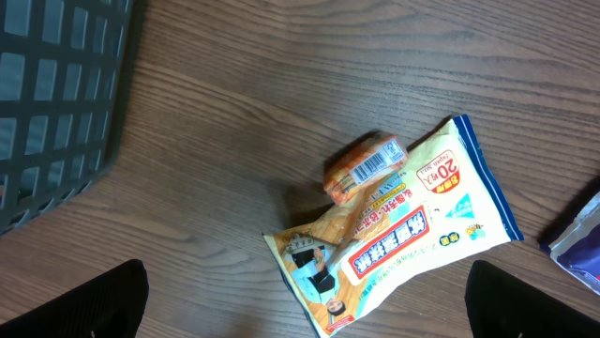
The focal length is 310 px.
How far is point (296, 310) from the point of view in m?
0.342

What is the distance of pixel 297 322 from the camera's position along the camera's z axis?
34.5 cm

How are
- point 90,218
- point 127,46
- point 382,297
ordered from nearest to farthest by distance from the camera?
1. point 127,46
2. point 382,297
3. point 90,218

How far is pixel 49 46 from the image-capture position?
0.181 metres

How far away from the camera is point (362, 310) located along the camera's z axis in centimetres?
30.4

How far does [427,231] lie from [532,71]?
0.177m

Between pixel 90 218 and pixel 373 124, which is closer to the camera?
pixel 373 124

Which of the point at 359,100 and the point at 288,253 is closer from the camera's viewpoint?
the point at 288,253

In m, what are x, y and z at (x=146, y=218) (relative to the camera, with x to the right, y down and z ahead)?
(-0.171, 0.053, 0.334)

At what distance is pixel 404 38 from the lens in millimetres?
281

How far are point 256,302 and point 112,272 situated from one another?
0.289 meters

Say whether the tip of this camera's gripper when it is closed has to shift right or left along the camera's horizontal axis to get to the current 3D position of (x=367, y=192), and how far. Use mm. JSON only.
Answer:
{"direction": "right", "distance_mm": 60}

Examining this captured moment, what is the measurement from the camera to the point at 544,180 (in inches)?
11.69

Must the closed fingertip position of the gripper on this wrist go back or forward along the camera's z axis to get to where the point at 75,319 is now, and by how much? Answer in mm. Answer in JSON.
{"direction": "back", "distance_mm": 27}

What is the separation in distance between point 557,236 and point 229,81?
365mm

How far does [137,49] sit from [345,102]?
213 millimetres

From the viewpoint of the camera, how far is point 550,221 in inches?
11.96

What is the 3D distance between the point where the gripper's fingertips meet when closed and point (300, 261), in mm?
178

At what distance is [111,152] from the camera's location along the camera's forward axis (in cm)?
30.8

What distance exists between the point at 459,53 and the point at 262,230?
260 millimetres

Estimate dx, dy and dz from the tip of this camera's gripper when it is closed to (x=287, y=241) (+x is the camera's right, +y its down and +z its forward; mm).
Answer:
(-12, 30, 175)

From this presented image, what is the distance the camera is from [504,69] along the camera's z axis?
0.921 feet

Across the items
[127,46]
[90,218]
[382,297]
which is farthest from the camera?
[90,218]

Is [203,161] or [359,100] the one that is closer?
[359,100]

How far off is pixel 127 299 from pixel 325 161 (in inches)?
9.38

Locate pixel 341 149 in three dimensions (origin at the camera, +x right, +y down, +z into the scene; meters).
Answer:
(0.040, -0.020, 0.305)

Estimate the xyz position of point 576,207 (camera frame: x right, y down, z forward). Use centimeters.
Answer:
(27.3, 3.8, 30.0)
